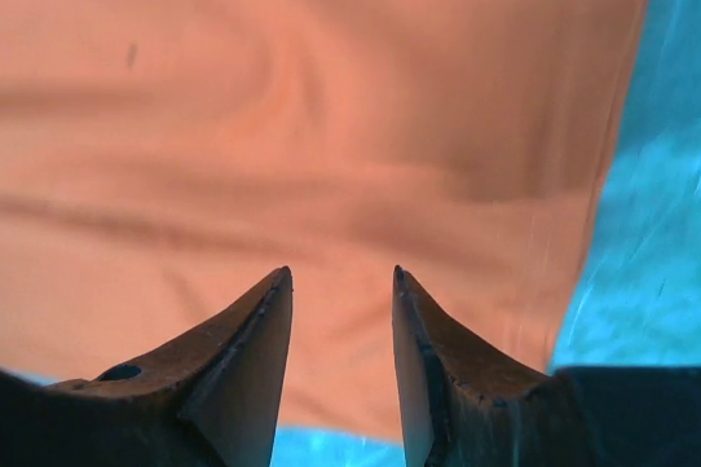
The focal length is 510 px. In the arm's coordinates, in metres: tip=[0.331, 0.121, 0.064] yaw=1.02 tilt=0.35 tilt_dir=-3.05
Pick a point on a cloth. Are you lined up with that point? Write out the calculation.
Cloth: at (188, 101)
Spot straight below the gripper: (374, 192)
Error right in the image ≈ -0.069 m
Error up in the image ≈ 0.032 m
Image right, in the arm's axes = (cos(yaw), sin(yaw)) = (cos(1.02), sin(1.02)) = (0.523, 0.852)
Image up, in the arm's axes = (-sin(yaw), cos(yaw)) = (-0.852, 0.523)
Move = error right · image right + error up · image up = -0.069 · (0.523, 0.852) + 0.032 · (-0.852, 0.523) = (-0.063, -0.042) m
New position = tip + move = (0.331, 0.121) + (-0.063, -0.042) = (0.268, 0.079) m
Distance to move = √((-0.063)² + (-0.042)²) = 0.076 m
Lined up (within 0.02 m)? 0.076 ≥ 0.02, so no
